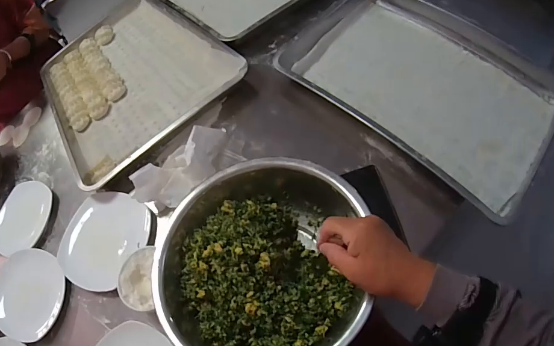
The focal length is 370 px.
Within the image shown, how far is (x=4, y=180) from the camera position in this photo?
29.02 inches

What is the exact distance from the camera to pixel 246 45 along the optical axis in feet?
2.475

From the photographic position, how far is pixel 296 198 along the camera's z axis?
21.33 inches

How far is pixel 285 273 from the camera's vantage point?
45.8cm

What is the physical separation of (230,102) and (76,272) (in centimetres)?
41.9

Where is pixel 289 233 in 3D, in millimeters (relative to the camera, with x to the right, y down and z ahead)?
(18, 84, 520)

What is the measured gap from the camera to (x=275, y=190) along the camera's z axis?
548 mm

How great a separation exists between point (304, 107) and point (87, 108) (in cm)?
48.1

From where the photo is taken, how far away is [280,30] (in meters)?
0.757

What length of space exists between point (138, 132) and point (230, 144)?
0.201 meters

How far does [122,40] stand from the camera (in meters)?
0.875

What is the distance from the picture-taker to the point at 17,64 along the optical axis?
0.863 metres

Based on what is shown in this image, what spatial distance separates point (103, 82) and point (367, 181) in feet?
2.036

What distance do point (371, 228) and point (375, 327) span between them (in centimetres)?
22.4

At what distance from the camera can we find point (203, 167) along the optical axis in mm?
606

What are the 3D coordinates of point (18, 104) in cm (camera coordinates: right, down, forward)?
(-72.3, -21.7, 86.5)

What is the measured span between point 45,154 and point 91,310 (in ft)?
1.397

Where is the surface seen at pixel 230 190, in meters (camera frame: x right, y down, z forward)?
(-0.069, 0.026, 0.557)
